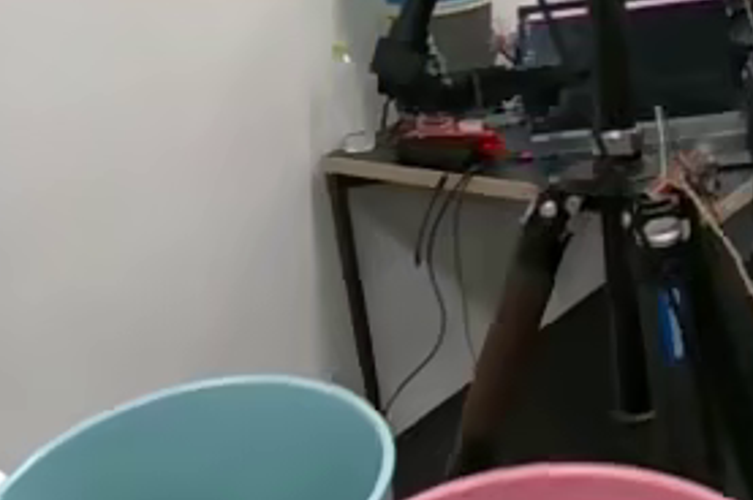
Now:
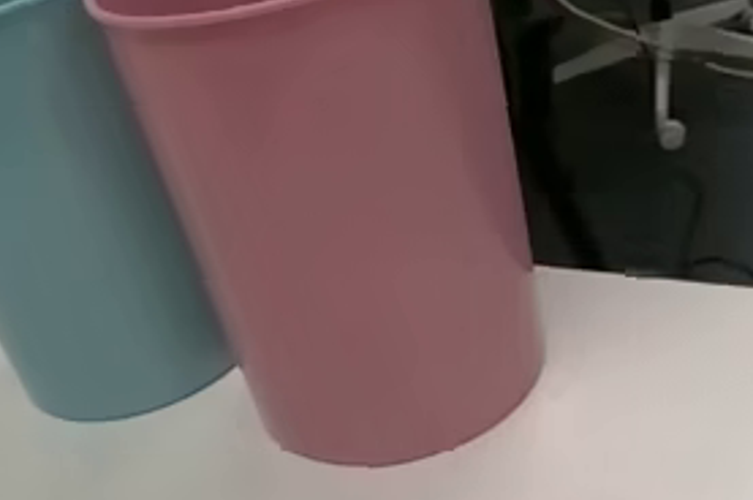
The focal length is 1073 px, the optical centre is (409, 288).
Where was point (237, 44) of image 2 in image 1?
out of view
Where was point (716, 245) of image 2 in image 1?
out of view
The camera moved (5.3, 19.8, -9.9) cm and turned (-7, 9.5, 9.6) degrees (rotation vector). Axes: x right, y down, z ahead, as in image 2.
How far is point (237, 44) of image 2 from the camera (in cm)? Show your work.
Match in image 1: out of view, so can't triangulate
Depth ≈ 37.2 cm
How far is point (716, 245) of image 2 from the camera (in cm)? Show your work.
Match in image 1: out of view, so can't triangulate
Depth ≈ 204.3 cm
